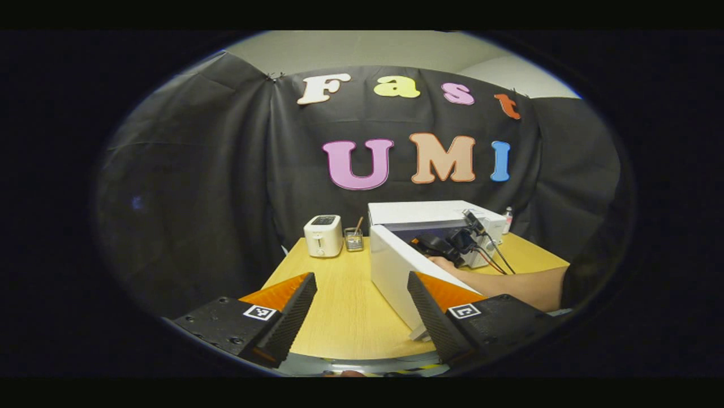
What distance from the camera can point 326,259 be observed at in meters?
0.686

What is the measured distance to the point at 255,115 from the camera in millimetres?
621

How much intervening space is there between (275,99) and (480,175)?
1139mm

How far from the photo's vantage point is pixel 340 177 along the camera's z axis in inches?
31.39

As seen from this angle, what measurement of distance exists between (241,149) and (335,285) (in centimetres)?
72.0

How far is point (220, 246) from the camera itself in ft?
1.788

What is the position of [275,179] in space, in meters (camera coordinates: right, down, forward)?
(-0.423, -0.161, 0.787)

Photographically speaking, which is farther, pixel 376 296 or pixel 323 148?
pixel 323 148

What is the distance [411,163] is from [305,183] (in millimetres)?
499

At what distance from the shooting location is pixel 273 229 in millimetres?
863

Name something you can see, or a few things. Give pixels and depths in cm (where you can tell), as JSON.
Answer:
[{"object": "white toaster", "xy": [323, 236], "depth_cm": 65.1}, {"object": "small glass holder", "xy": [354, 239]}, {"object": "small bottle", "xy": [508, 217]}, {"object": "wooden table", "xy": [339, 306], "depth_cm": 42.5}]

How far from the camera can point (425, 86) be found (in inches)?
25.47

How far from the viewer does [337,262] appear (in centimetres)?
66.6

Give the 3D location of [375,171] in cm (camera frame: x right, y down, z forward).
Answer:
(5.6, -18.7, 79.2)

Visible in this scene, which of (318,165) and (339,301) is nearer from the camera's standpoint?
(339,301)

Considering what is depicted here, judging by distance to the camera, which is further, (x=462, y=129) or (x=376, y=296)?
(x=462, y=129)

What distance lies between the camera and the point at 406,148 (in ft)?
2.481

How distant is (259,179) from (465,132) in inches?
41.13
